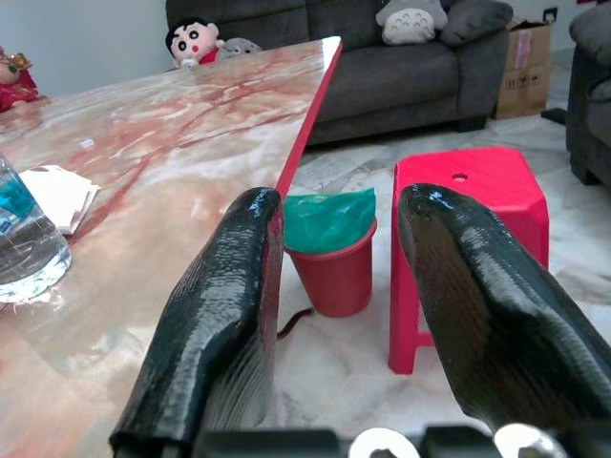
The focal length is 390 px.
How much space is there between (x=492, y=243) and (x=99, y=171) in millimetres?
392

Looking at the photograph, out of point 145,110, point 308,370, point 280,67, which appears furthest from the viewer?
point 308,370

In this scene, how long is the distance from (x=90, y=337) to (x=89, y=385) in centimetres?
3.0

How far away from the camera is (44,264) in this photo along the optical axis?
22.0 centimetres

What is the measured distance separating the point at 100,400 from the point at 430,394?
809 millimetres

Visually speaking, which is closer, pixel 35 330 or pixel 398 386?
pixel 35 330

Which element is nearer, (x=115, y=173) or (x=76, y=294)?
(x=76, y=294)

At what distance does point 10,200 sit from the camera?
20.1cm

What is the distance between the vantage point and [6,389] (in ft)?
0.542

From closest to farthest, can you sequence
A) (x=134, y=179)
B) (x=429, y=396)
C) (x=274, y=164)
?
(x=274, y=164), (x=134, y=179), (x=429, y=396)

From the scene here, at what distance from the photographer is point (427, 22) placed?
160.5cm

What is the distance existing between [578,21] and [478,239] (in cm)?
145.5

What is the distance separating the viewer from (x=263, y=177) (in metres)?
0.285

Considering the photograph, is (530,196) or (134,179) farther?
(530,196)

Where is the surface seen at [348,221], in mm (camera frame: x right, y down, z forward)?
(104, -5, 906)

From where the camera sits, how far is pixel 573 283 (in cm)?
91.8

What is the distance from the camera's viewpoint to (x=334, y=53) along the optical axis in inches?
24.73

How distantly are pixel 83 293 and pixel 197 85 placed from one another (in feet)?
1.657

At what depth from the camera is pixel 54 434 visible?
0.465ft

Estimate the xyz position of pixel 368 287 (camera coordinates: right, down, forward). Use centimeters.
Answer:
(17.2, 17.1, 102.9)

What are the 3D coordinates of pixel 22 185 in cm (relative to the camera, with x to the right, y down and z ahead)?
(-15.6, -2.1, 21.1)

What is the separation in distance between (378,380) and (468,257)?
0.889m

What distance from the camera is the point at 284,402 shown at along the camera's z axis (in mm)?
873
